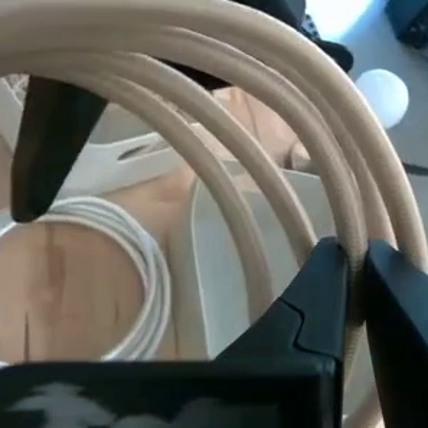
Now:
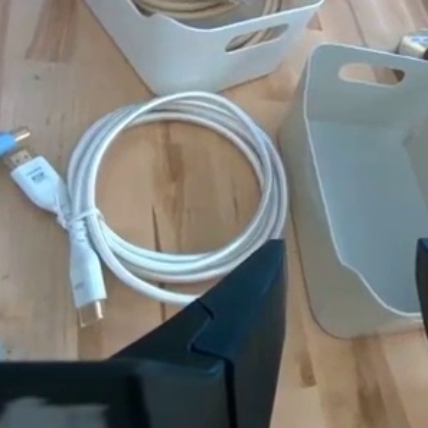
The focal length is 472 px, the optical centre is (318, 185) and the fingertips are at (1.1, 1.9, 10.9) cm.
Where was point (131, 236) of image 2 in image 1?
out of view
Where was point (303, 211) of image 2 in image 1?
[185, 314]
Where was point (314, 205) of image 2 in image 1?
[195, 313]
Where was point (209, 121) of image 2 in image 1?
[95, 224]
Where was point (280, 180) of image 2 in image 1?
[164, 284]
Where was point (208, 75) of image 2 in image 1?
[97, 181]
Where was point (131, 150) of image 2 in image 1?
[8, 254]
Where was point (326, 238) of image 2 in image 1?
[203, 348]
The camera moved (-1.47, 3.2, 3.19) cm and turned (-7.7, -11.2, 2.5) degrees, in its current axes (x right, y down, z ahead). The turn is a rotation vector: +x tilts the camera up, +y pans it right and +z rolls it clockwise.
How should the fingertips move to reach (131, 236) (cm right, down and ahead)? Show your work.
Same point in image 1: out of view, so can't triangulate
Depth by eye ≈ 28.5 cm
Right of the camera = (x - centre x) × depth / focal length = (131 - 318) × 28.5 / 472 = -11.3 cm
Down from the camera = (y - centre y) × depth / focal length = (236 - 185) × 28.5 / 472 = 3.1 cm
From the fingertips = (right, down, depth) - fingertips = (-11.3, 3.1, 28.5) - (1.1, 1.9, 10.9) = (-12.4, 1.2, 17.6) cm
If I closed now, would that point be between the fingertips? no
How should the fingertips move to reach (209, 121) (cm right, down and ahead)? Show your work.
Same point in image 1: (95, 224)
Lens distortion: small
Corrected for the turn = (95, 224) rotated by (7.7, 11.2, -2.5) degrees = (201, 167)
Shift in y = 167 - 121 = 46 px
Pixels from centre = 167 - 185 = -18 px
Depth = (focal length × move down - pixels from centre × move ahead) / shift = (472 × 3.2 - (-18) × 3.19) / 46 = (1510.4 - (-57.42)) / 46 = 1567.82 / 46 = 34.1 cm
Right of the camera = (x - centre x) × depth / focal length = (209 - 318) × 34.1 / 472 = -7.9 cm
Down from the camera = (y - centre y) × depth / focal length = (121 - 185) × 34.1 / 472 = -4.6 cm
From the fingertips = (right, down, depth) - fingertips = (-7.9, -4.6, 34.1) - (1.1, 1.9, 10.9) = (-9.0, -6.5, 23.2) cm
If I closed now, would that point be between the fingertips? no
